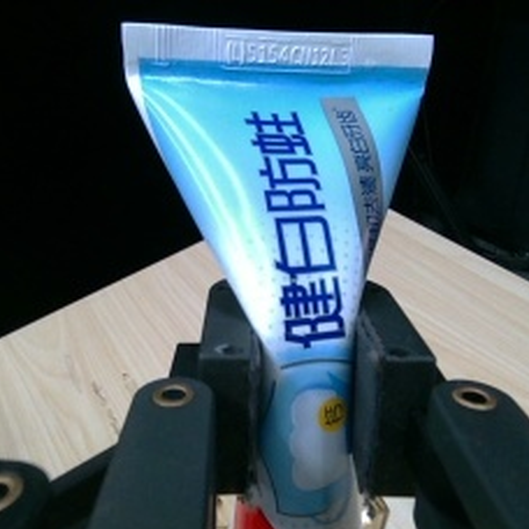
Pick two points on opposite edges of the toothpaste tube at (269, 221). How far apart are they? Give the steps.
Actual size ≈ 8.7 cm
Edge pixels: (257, 511), (277, 31)
Size in pixels = √((277 − 257)² + (511 − 31)²) = 480 px
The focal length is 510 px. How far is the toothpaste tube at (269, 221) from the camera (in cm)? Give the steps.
Depth = focal length × actual size ÷ size in pixels = 510 × 8.7 ÷ 480 = 9.2 cm
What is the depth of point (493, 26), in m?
1.095
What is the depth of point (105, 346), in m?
0.425
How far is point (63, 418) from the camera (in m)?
0.373
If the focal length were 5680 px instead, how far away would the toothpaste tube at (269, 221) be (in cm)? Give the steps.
Depth = focal length × actual size ÷ size in pixels = 5680 × 8.7 ÷ 480 = 102.9 cm
